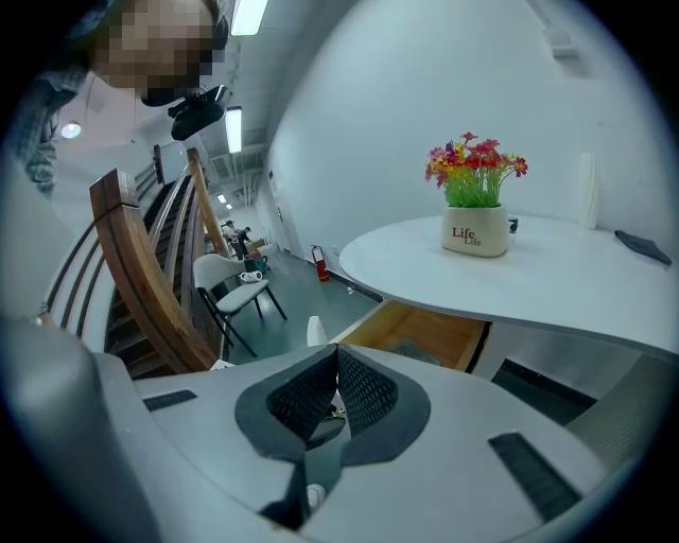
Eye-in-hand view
Q: need distance point x=259, y=157 to point x=299, y=187
A) 3.69 m
B) 5.41 m
C) 2.52 m
A: C
Q: need distance point x=419, y=243 to point x=419, y=212
A) 0.32 m
B) 0.51 m
A: B
Q: need distance point x=328, y=152 to point x=213, y=185
A) 4.30 m
B) 2.24 m
C) 8.26 m
D) 15.86 m
A: A
Q: Find which of point x=328, y=152 and point x=419, y=243 lies farther from the camera.
A) point x=328, y=152
B) point x=419, y=243
A: A
Q: I'd like the distance from the camera to point x=299, y=187.
A) 0.90 m
B) 1.94 m
A: B
Q: Camera-to-point x=279, y=242 range?
A) 1.63 m
B) 2.68 m
C) 7.27 m
D) 4.41 m
A: D
Q: Can you tell me which is farther away, point x=259, y=157 or point x=419, y=212?
A) point x=259, y=157
B) point x=419, y=212
A: A
